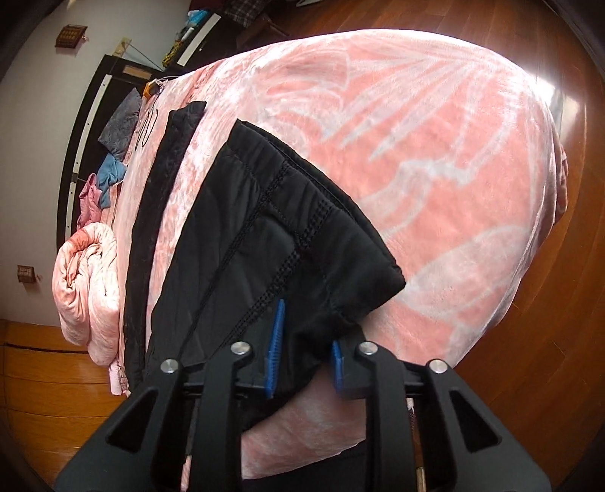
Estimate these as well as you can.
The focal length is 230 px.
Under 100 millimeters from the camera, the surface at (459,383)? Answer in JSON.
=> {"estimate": true}
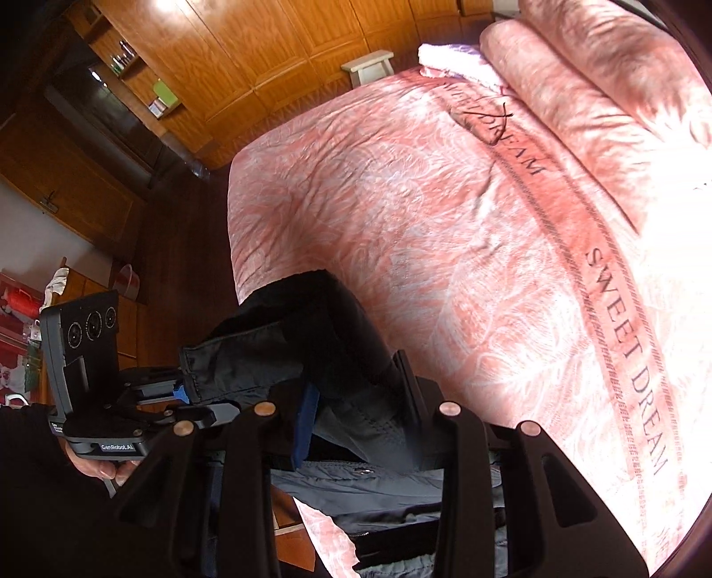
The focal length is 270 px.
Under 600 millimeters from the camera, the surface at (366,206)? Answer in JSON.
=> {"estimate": true}
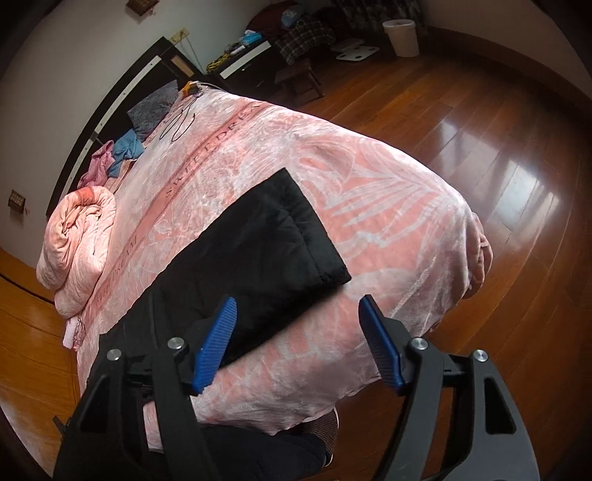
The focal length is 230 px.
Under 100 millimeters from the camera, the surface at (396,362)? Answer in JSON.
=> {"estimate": true}
